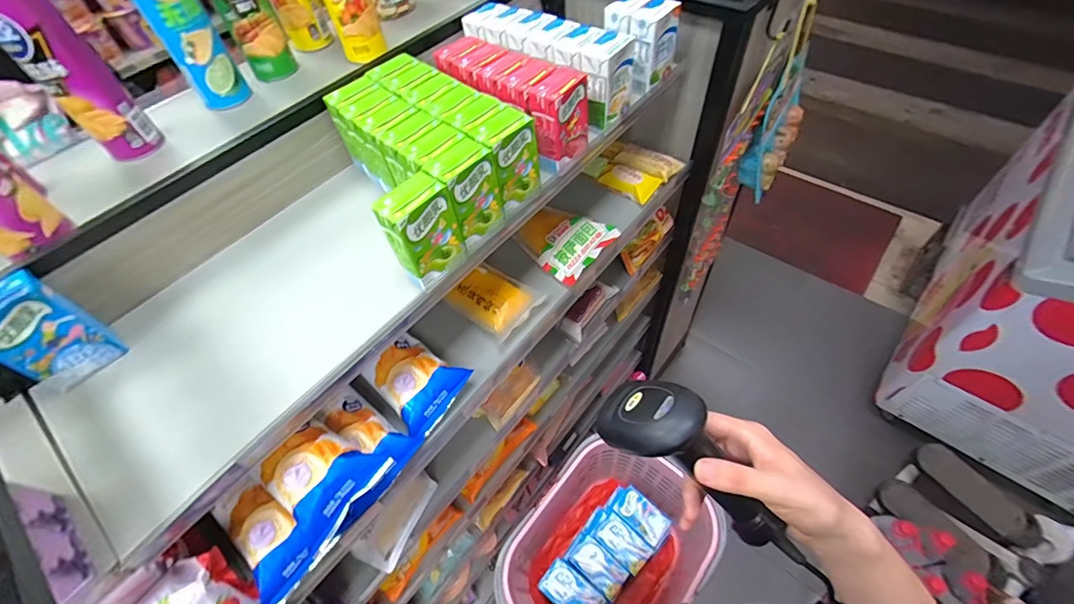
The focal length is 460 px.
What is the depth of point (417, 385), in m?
0.564
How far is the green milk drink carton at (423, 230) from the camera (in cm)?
47.1
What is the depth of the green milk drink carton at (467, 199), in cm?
50.7
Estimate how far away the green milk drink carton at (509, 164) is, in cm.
52.8
